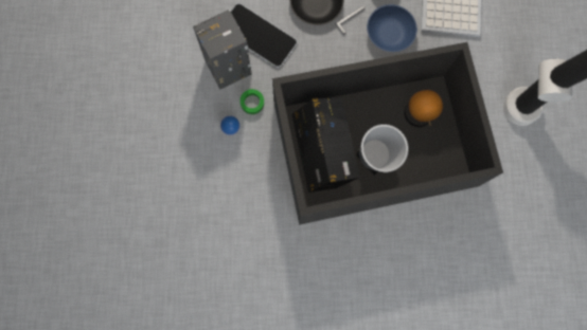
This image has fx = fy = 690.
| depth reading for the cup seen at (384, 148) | 1.36 m. |
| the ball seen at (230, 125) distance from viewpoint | 1.40 m. |
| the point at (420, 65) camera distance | 1.34 m. |
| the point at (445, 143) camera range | 1.43 m. |
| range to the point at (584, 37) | 1.48 m. |
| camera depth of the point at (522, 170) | 1.42 m. |
